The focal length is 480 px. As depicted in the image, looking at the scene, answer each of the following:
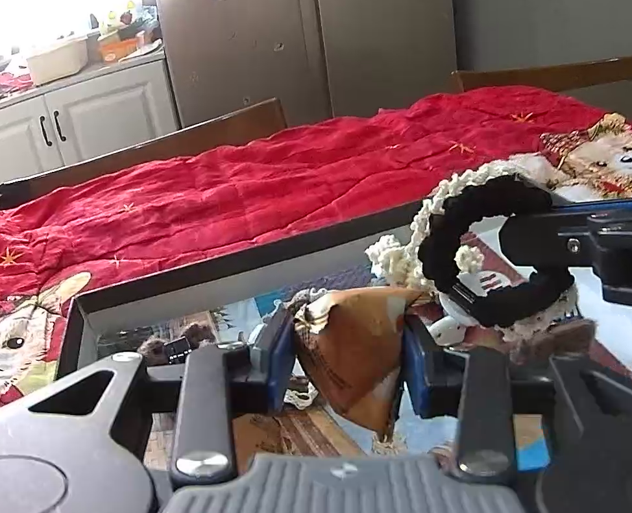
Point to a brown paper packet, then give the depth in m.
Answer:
[357, 353], 0.127 m

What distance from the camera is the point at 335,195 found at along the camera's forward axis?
1.383 feet

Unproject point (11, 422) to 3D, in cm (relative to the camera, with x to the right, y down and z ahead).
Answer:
(-5.2, 3.0, 6.8)

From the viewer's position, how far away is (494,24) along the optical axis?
4.253ft

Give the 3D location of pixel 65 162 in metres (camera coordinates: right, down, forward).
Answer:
(-0.903, -0.316, 1.547)

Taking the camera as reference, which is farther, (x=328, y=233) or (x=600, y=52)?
(x=600, y=52)

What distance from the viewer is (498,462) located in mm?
62

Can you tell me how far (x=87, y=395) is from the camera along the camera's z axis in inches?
3.49

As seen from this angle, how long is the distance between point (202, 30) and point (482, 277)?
1170mm

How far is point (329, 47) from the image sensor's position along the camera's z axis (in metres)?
1.311

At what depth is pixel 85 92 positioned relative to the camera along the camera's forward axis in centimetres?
146.7

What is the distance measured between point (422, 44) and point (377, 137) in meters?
1.050

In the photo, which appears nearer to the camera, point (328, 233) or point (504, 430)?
point (504, 430)

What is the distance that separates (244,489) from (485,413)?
42 mm

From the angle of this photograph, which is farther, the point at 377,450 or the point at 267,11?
the point at 267,11

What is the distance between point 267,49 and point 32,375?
1.193 m

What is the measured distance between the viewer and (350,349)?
12.6cm

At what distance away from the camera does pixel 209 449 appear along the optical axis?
0.229 feet
